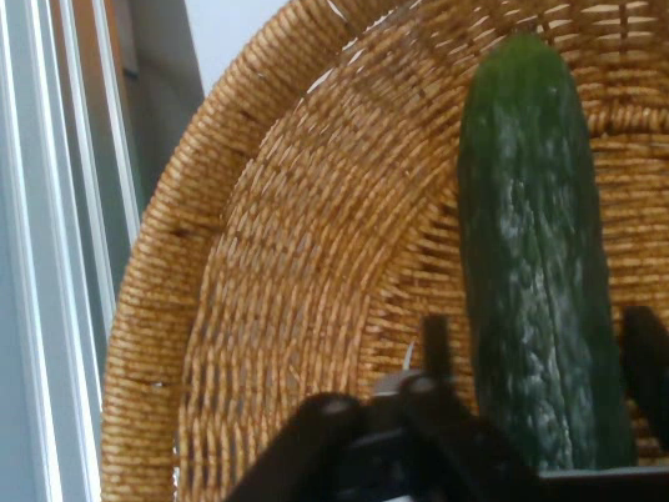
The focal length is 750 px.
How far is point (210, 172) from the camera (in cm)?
21.4
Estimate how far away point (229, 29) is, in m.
0.316
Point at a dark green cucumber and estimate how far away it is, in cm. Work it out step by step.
Pixel: (533, 262)
Opposite edges: (463, 266), (602, 245)
Size in pixels = √((602 − 463)² + (266 − 245)²) = 141 px
Actual size ≈ 3.5 cm
Depth = focal length × actual size / size in pixels = 750 × 3.5 / 141 = 18.6 cm
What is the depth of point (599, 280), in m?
0.184
